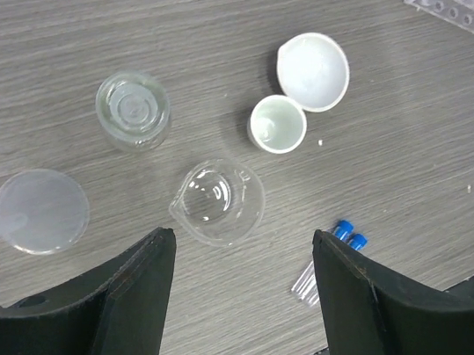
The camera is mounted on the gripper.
Sweeping a sheet leftward across the whole view, which ends up covered last: the blue cap at x=345, y=228 or the translucent plastic funnel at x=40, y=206?
=> the translucent plastic funnel
From the camera's perspective, is 'to the left of the translucent plastic funnel' a wrong description of where the blue cap at x=345, y=228 is?
=> yes
